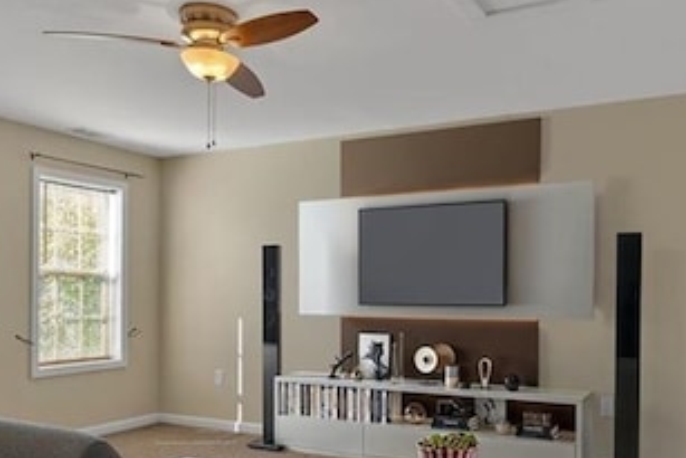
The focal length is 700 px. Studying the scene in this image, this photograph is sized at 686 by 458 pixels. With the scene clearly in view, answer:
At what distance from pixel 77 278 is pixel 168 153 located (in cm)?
140

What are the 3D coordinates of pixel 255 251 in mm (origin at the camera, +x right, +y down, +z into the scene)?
(-750, 218, 6230)

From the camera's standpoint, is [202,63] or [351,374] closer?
[202,63]

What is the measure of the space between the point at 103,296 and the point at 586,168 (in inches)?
165

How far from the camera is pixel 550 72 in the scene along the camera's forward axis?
4.10 metres

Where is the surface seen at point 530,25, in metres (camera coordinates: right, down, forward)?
(0.91, -0.96, 3.44)

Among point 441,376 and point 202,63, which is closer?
point 202,63

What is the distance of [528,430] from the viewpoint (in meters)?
4.44

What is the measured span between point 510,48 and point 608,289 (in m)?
1.81

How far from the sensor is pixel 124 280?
6367 millimetres

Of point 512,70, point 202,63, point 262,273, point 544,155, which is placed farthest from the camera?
point 262,273

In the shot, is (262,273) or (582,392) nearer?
(582,392)

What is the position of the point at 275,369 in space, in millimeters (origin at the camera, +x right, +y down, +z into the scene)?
(-529, 1140, 5560)

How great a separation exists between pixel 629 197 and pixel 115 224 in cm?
431

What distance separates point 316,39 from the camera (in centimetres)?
371

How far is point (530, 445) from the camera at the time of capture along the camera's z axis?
434 cm

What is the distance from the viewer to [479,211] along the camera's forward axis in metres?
4.97

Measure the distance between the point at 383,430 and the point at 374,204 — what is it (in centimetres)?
173

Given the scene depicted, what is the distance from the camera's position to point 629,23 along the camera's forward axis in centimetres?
337

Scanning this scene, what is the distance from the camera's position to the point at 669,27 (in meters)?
3.41

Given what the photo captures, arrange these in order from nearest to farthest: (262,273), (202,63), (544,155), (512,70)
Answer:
1. (202,63)
2. (512,70)
3. (544,155)
4. (262,273)

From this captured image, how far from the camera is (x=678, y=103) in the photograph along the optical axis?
4.46 metres

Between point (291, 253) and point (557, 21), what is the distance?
3.26 meters
